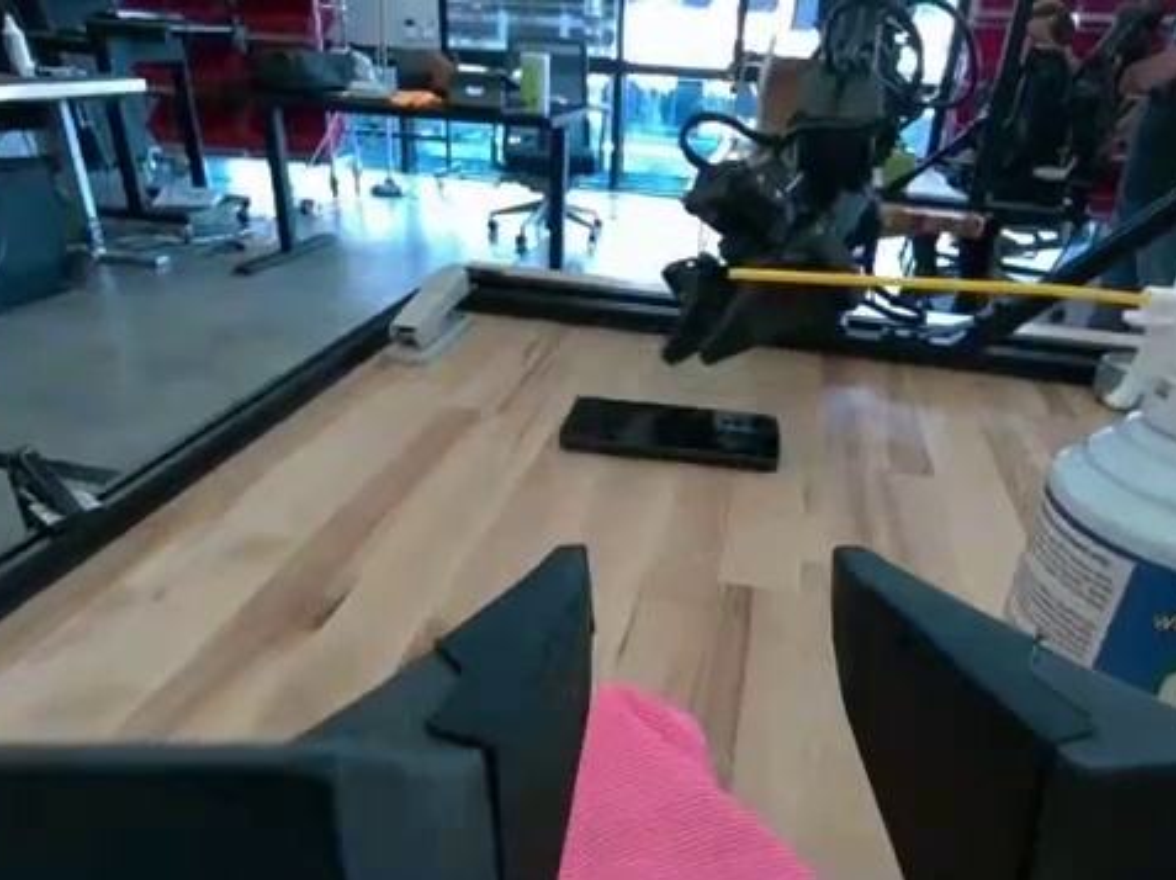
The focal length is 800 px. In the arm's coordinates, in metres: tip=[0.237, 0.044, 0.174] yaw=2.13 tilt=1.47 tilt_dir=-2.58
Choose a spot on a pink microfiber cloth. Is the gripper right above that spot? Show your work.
Pink microfiber cloth: at (664, 829)
Where the gripper would land: below the picture
Offset right in the picture ≈ 0.002 m
Offset up in the picture ≈ 0.077 m
Picture right, in the arm's axes = (cos(yaw), sin(yaw)) = (cos(2.13), sin(2.13)) = (-0.531, 0.848)
Picture up, in the arm's axes = (-sin(yaw), cos(yaw)) = (-0.848, -0.531)
Move = offset right × picture right + offset up × picture up = 0.002 × (-0.531, 0.848) + 0.077 × (-0.848, -0.531) = (-0.066, -0.039) m
Target = tip + move = (0.237, 0.044) + (-0.066, -0.039) = (0.171, 0.005) m
Distance to move = √((-0.066)² + (-0.039)²) = 0.077 m
Lined up (within 0.02 m)? 0.077 ≥ 0.02, so no
